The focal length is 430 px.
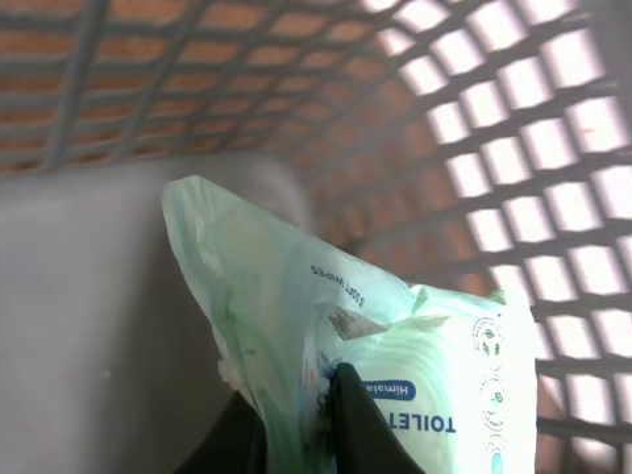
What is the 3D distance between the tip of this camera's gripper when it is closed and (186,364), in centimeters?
19.0

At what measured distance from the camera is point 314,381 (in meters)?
0.08

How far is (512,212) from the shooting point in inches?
9.78

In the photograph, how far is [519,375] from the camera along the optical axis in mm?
119

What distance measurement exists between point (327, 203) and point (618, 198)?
179 millimetres

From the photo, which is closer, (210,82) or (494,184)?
(210,82)

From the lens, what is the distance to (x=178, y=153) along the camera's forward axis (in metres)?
0.29

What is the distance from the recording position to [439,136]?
0.860 feet

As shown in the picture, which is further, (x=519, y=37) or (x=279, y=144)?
(x=279, y=144)

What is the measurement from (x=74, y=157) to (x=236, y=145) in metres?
0.12

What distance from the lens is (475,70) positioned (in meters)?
0.24

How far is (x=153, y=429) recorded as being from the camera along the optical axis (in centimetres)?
24.0

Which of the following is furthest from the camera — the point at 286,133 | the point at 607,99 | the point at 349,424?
the point at 286,133

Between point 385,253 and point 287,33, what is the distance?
0.528 ft

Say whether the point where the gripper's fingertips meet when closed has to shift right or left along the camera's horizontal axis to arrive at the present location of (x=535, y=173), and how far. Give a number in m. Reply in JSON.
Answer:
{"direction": "right", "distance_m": 0.124}

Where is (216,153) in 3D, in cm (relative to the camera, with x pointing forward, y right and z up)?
(31.3, -7.4, 6.2)

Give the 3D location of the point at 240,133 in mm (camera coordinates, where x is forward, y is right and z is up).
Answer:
(298, -53, 73)

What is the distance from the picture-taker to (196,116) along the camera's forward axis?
25.0 centimetres

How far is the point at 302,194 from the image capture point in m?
0.34

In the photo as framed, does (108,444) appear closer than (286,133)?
Yes

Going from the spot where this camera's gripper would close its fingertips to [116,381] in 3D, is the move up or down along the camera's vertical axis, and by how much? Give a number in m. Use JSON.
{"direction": "down", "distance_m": 0.048}

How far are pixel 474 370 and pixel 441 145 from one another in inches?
7.11

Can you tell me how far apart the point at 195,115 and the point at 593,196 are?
0.22 meters

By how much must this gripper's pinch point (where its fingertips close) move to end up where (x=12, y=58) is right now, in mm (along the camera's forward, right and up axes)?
(53, -104, 99)

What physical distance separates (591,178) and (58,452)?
304 millimetres

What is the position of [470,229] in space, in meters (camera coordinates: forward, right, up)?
(0.266, 0.094, 0.004)

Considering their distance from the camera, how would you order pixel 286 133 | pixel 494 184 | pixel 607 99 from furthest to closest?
pixel 286 133
pixel 494 184
pixel 607 99
